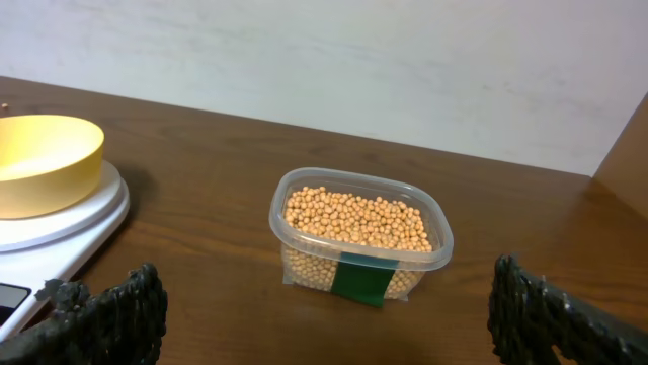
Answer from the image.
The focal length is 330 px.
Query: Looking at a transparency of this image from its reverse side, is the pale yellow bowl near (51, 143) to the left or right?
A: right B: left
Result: A: right
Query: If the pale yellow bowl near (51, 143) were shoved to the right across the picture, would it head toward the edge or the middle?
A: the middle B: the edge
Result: A: the middle
